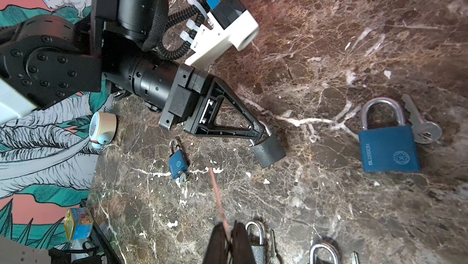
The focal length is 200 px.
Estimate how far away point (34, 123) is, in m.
0.587
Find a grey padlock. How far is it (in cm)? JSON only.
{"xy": [259, 248], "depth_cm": 22.5}
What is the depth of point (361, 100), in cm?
19.7
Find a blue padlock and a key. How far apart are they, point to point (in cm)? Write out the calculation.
Blue padlock: pixel (387, 145), depth ≈ 16.5 cm
Key: pixel (426, 130), depth ≈ 16.0 cm
Gap in the image plane ≈ 3.1 cm
Depth gap = 16.5 − 16.0 = 0.5 cm
Distance = √(gap in the image plane² + depth gap²) = √(3.1² + 0.5²) = 3.1 cm
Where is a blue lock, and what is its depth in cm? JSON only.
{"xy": [177, 162], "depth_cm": 35.2}
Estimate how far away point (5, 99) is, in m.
0.171
